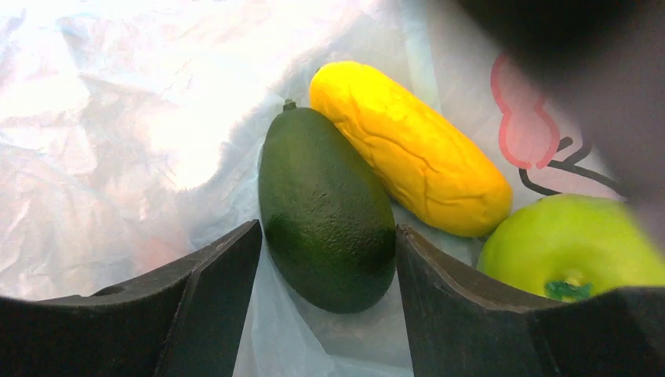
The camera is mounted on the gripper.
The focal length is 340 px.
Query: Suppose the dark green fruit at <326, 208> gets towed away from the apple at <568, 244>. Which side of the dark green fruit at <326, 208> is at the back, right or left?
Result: right
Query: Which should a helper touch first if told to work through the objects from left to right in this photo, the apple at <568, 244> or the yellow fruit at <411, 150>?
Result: the yellow fruit
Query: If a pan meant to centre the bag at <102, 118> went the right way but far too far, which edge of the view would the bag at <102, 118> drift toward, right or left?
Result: right
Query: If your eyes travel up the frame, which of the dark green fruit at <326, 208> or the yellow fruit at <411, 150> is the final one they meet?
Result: the yellow fruit
